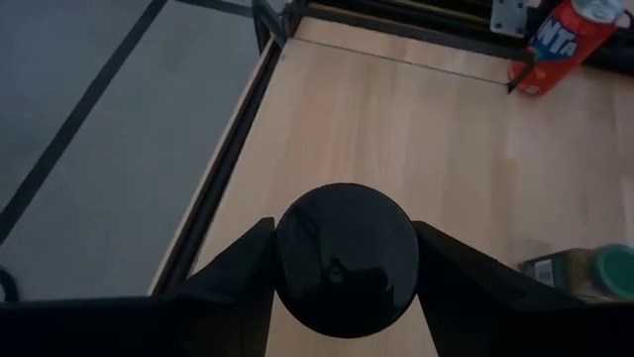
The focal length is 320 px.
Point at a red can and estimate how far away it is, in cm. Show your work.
Position in the image: (580, 25)
Edges: (546, 19), (583, 59)
Apparent span = sqrt((583 - 546)^2 + (59 - 19)^2) = 54 px
Actual span: about 6.5 cm
Distance from the camera = focal length * actual span / apparent span = 320 * 6.5 / 54 = 38.5 cm
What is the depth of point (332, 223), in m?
0.09
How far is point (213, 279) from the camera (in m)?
0.07
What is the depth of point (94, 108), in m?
1.37
